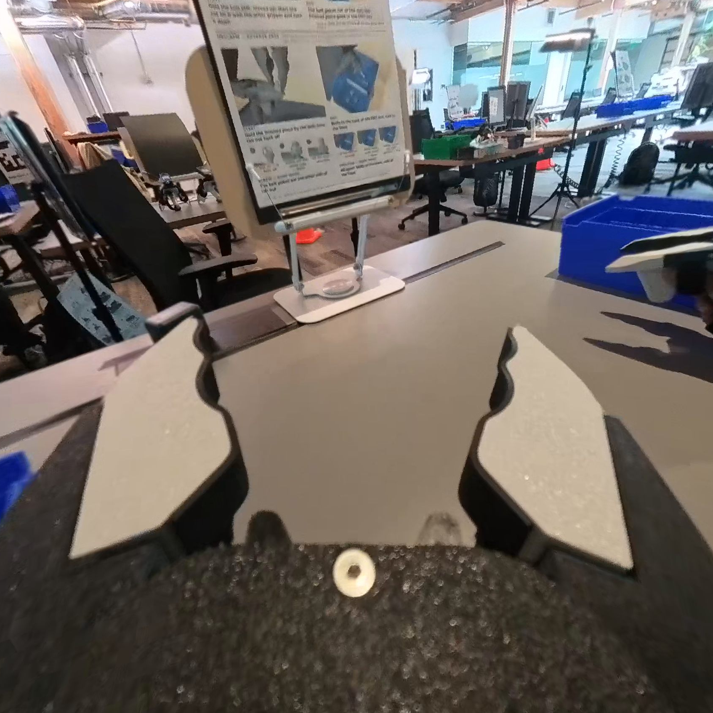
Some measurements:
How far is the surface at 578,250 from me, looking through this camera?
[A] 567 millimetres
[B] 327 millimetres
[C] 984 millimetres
[A] 567 millimetres
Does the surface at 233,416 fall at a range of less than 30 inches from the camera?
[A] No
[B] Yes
[B] Yes
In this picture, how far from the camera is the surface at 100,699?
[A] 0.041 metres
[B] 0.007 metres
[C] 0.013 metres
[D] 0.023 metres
[A] 0.041 metres
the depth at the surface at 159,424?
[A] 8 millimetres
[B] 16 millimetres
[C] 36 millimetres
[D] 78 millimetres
[D] 78 millimetres
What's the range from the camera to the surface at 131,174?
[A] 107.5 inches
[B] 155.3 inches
[A] 107.5 inches
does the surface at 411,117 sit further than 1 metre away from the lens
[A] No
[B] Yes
[B] Yes
